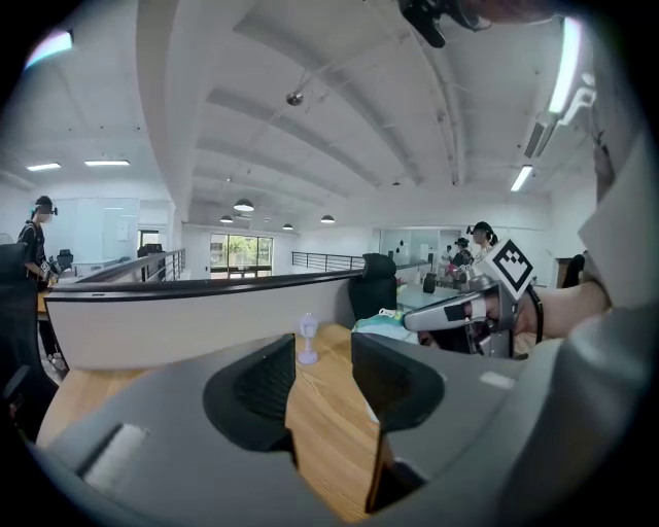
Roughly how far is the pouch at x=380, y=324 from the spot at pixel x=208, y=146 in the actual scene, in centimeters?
About 486 centimeters, straight-line.
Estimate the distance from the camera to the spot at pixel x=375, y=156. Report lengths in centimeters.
The camera is 365 centimeters from the spot at pixel x=375, y=156.
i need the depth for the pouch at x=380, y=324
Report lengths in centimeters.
I'd estimate 20 centimeters.
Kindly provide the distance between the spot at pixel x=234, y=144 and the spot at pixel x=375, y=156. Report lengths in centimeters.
370 centimeters or so.
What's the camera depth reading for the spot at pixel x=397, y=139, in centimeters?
Maybe 275 centimeters.
